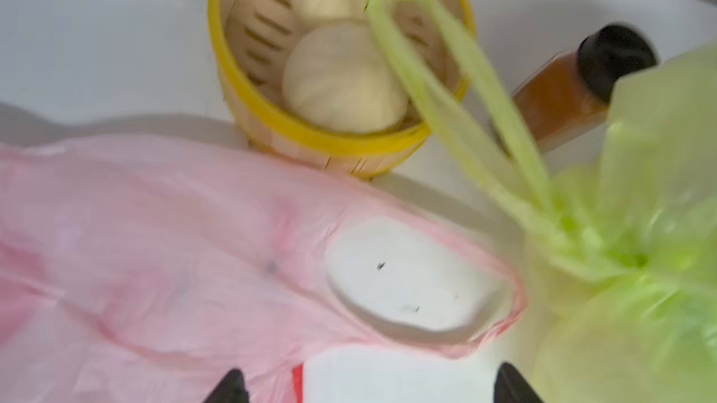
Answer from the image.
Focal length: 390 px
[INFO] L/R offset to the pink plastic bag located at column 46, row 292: left by 0.171 m
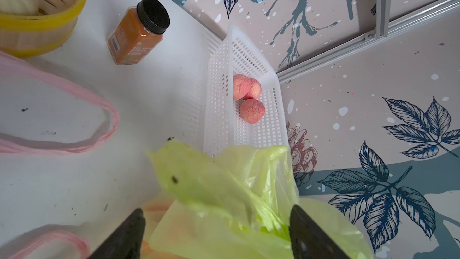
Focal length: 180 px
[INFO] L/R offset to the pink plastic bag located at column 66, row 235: left by 0.158 m
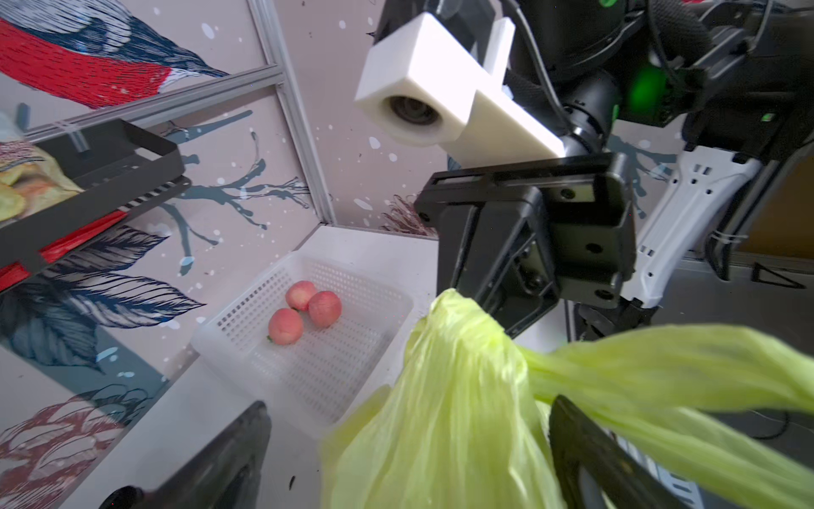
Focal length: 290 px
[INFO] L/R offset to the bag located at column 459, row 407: right by 0.017 m
